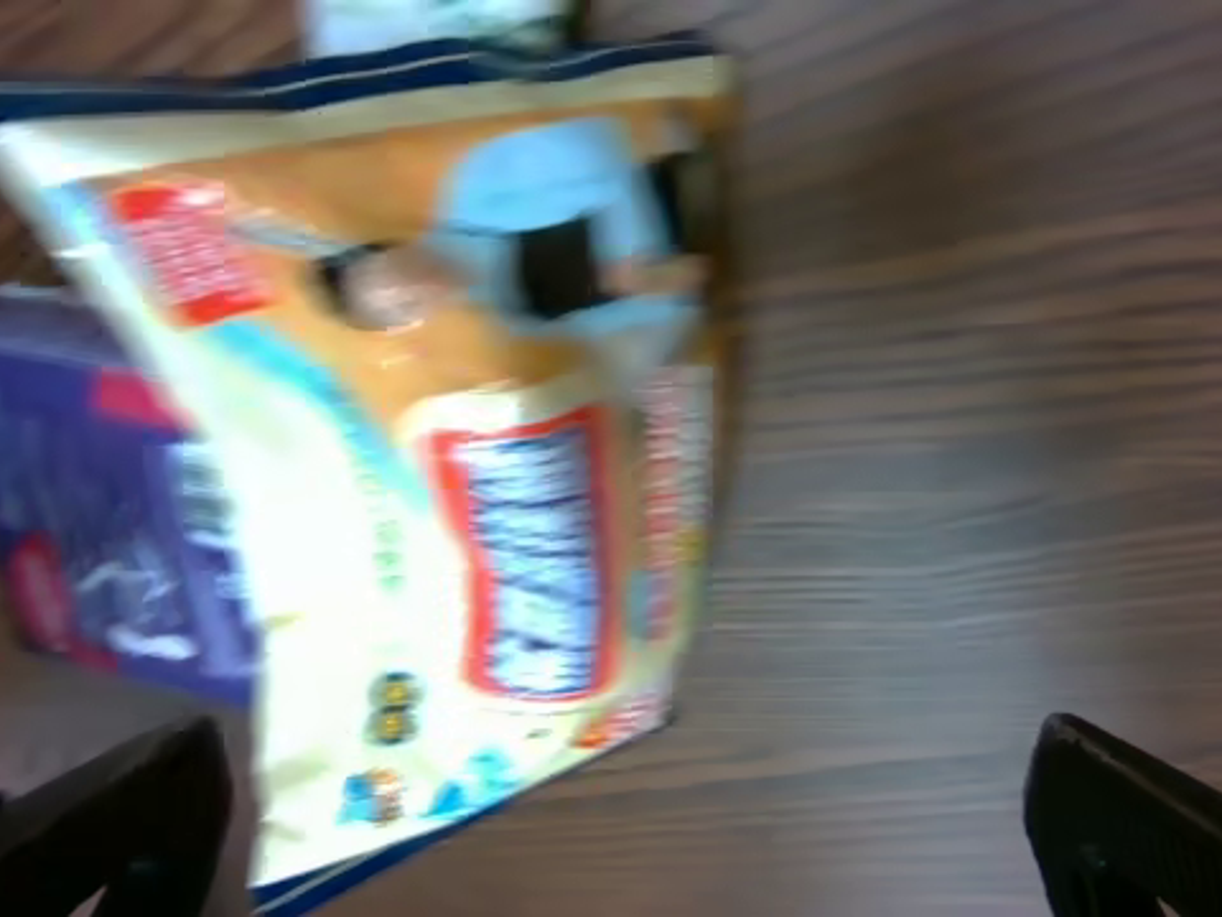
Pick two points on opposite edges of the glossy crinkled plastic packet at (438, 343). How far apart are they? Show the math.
Real size ≈ 18.0 cm
Edges: (328, 59), (598, 752)
Apparent size = √((598 - 328)² + (752 - 59)²) = 744 px
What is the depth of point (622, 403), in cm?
18.0
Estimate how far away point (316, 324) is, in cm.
15.1
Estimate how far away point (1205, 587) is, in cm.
22.1
